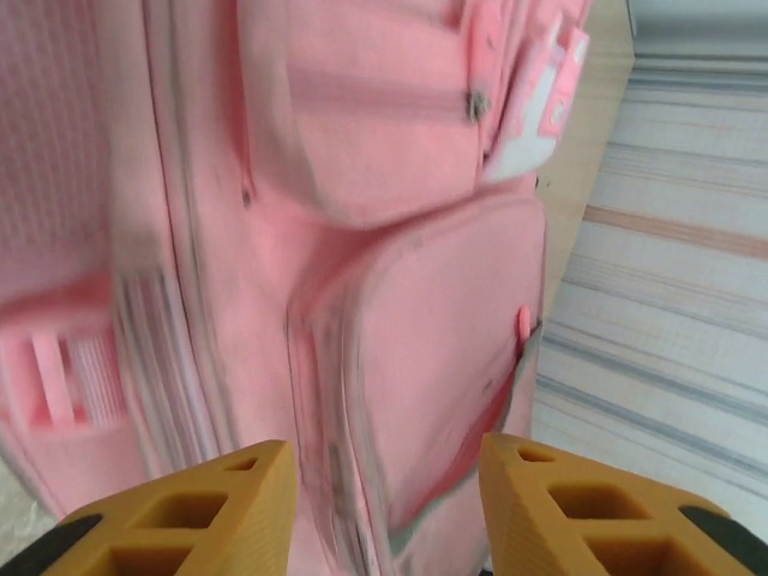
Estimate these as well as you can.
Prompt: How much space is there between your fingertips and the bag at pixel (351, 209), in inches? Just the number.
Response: 3

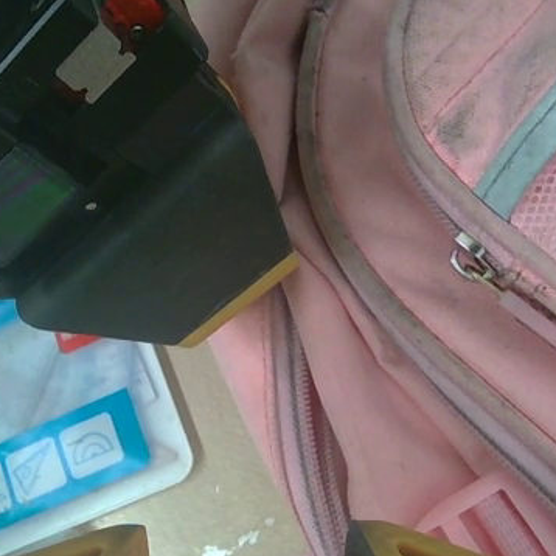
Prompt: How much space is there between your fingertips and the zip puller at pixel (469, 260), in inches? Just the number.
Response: 3

